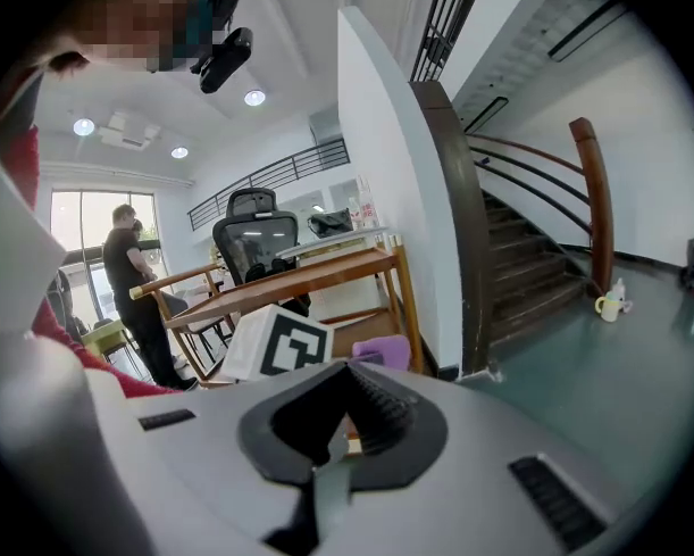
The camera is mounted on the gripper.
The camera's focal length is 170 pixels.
Operator: how about the surface at [216, 185], is it farther than 700 centimeters from the camera
Format: JSON
Robot: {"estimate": false}
Operator: I need the actual distance from the surface at [292, 217] to the surface at [295, 234], not the on-screen one. Report lengths in cm. Roughly is fine. Format: JSON
Robot: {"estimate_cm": 10}
Operator: Which is at a greater distance from the camera, the surface at [266, 142] or the surface at [295, 234]? Format: JSON
Robot: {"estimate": "surface at [266, 142]"}
